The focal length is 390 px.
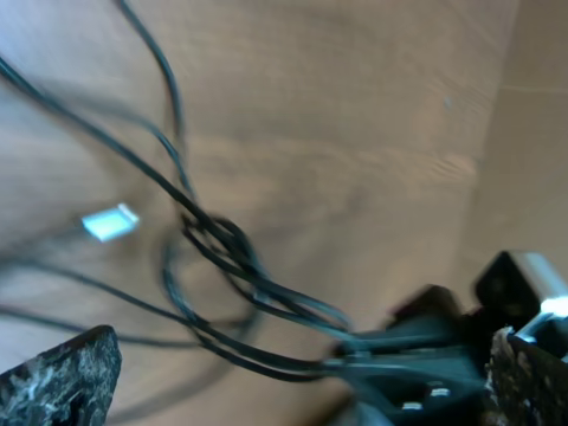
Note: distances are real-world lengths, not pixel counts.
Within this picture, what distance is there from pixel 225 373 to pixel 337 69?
29.8 cm

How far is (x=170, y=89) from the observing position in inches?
9.50

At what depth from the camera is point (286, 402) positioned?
445 millimetres

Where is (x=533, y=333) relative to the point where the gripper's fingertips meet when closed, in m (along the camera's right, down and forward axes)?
(0.129, 0.031, 0.102)

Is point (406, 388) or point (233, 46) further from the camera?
point (233, 46)

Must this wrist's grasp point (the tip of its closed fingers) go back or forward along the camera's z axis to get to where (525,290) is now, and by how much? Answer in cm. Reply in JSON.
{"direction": "forward", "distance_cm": 10.5}

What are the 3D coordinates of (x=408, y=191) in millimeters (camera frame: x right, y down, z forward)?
(184, -32, 555)

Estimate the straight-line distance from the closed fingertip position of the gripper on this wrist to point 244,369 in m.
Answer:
0.299

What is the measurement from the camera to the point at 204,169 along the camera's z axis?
0.901ft

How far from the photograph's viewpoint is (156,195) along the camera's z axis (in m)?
0.253

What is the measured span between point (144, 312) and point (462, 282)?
0.789m

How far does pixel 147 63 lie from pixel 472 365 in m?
0.253

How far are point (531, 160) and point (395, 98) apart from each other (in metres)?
0.479

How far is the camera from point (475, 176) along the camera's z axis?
0.809 meters

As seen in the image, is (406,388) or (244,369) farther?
(244,369)

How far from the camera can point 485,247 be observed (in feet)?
2.712

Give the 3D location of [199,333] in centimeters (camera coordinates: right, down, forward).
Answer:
(-6.7, 9.6, 31.3)

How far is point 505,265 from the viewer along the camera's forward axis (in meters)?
0.216

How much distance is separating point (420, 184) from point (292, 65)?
34.8 centimetres

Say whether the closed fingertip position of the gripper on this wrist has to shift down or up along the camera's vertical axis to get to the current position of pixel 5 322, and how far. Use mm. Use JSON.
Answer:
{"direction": "down", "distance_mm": 22}

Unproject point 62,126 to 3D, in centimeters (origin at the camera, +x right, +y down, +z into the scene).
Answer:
(-11.2, -4.4, 20.2)

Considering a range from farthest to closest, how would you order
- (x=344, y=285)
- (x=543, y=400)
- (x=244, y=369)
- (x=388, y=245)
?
(x=388, y=245)
(x=344, y=285)
(x=244, y=369)
(x=543, y=400)

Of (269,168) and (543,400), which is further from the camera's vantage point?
(269,168)

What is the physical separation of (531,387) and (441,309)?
0.171 m

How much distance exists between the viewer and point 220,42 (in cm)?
25.8

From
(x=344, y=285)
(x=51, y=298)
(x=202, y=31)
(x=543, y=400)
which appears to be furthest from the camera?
(x=344, y=285)

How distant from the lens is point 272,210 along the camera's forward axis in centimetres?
34.0
